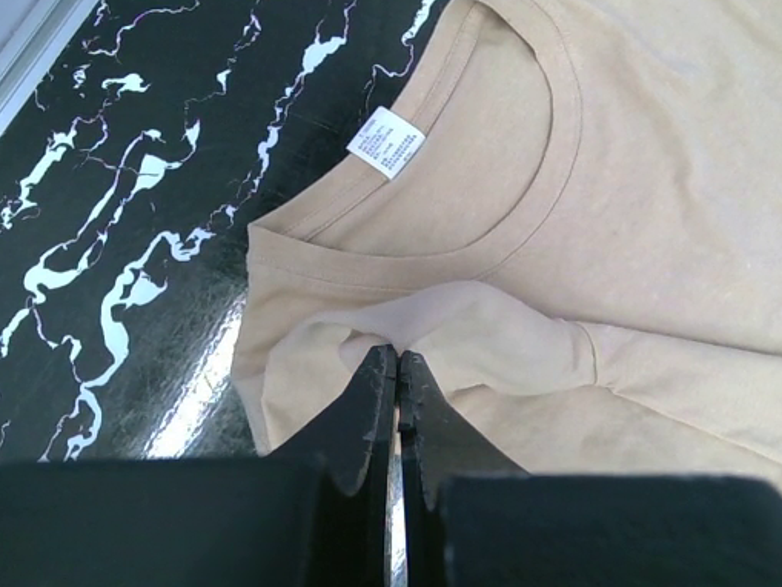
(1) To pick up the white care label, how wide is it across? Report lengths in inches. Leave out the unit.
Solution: 1.2
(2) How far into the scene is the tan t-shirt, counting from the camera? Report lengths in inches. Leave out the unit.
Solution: 13.3
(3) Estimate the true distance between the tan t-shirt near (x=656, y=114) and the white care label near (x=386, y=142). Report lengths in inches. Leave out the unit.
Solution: 6.1
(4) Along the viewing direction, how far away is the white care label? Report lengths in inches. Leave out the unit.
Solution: 12.6
